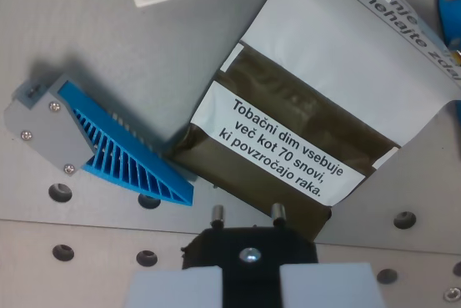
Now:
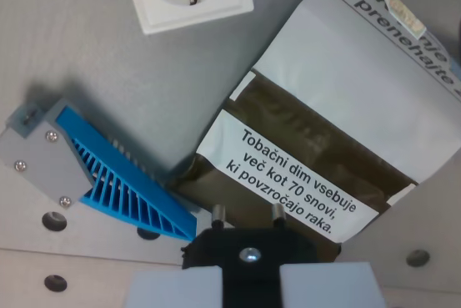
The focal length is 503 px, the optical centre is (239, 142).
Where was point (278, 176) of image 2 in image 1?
[269, 143]
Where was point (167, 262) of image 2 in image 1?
[167, 230]
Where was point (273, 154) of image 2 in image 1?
[263, 122]
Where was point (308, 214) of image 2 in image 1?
[298, 179]
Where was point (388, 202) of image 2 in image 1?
[374, 166]
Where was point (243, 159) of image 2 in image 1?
[235, 127]
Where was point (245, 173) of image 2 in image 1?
[237, 140]
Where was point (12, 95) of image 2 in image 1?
[17, 72]
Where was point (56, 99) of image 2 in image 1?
[58, 75]
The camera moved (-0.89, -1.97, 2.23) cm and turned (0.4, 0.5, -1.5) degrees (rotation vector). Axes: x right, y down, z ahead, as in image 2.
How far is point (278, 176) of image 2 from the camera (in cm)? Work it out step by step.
Match in image 1: (269, 143)
Lens distortion: small
Without the rotation = (269, 143) rotated by (-0.4, -0.5, 1.5) degrees = (265, 147)
Parallax in y = 147 - 176 = -29 px
Pixels from centre = 147 - 142 = 5 px
Depth = (focal length * move down - pixels from centre * move ahead) / parallax = (503 * (-1.97) - 5 * 2.23) / (-29) = (-990.91 - 11.15) / (-29) = -1002.06 / (-29) = 34.6 cm
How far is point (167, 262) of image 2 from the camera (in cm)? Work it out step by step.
Match in image 1: (167, 230)
Lens distortion: small
Without the rotation = (167, 230) rotated by (-0.4, -0.5, 1.5) degrees = (160, 232)
Parallax in y = 232 - 262 = -30 px
Pixels from centre = 232 - 142 = 90 px
Depth = (focal length * move down - pixels from centre * move ahead) / parallax = (503 * (-1.97) - 90 * 2.23) / (-30) = (-990.91 - 200.7) / (-30) = -1191.61 / (-30) = 39.7 cm
